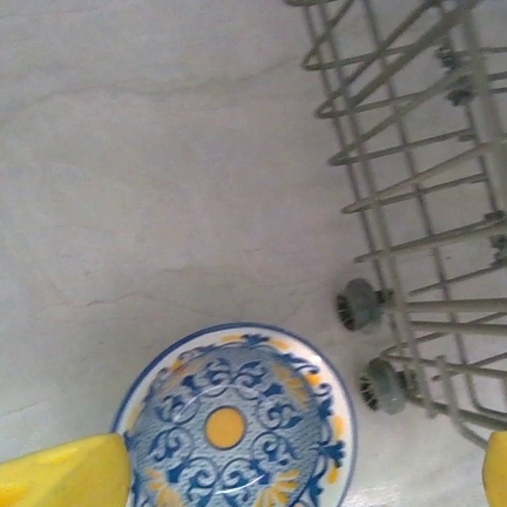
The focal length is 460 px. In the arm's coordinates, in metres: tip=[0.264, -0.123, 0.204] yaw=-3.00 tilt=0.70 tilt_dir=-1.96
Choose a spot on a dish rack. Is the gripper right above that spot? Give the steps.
Dish rack: pixel (468, 135)
Going straight down, the gripper lands at: (182, 388)
Error right in the picture ≈ 0.207 m
Error up in the picture ≈ 0.179 m
Picture right, in the arm's axes = (cos(yaw), sin(yaw)) = (cos(-3.00), sin(-3.00)) = (-0.990, -0.141)
Picture up, in the arm's axes = (-sin(yaw), cos(yaw)) = (0.141, -0.990)
Move = error right × picture right + error up × picture up = 0.207 × (-0.990, -0.141) + 0.179 × (0.141, -0.990) = (-0.180, -0.206) m
Goal = tip + move = (0.264, -0.123) + (-0.180, -0.206) = (0.084, -0.329) m
Distance to move = √((-0.180)² + (-0.206)²) = 0.274 m
Lined up (within 0.02 m)? 0.274 ≥ 0.02, so no
